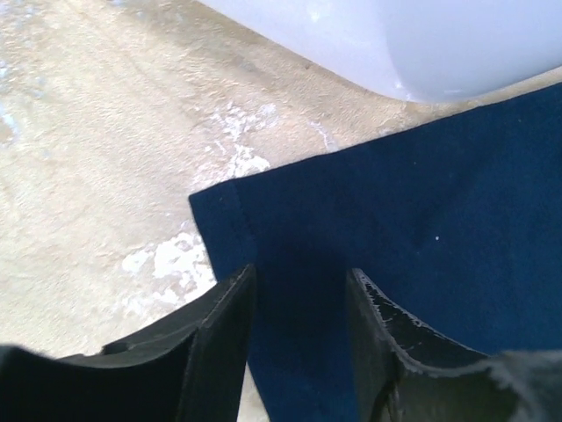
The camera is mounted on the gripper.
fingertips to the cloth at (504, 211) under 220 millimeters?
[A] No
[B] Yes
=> B
